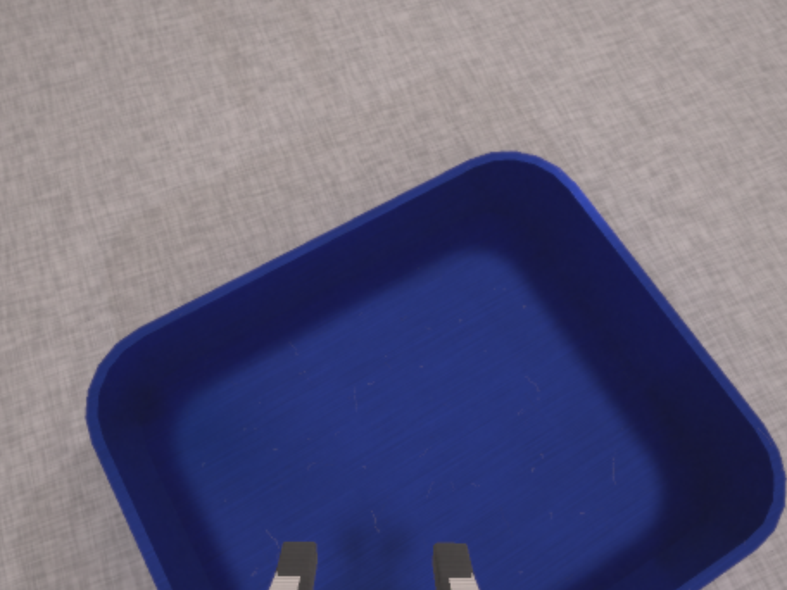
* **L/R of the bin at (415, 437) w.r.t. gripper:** right
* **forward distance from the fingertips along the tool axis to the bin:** 14.2 cm
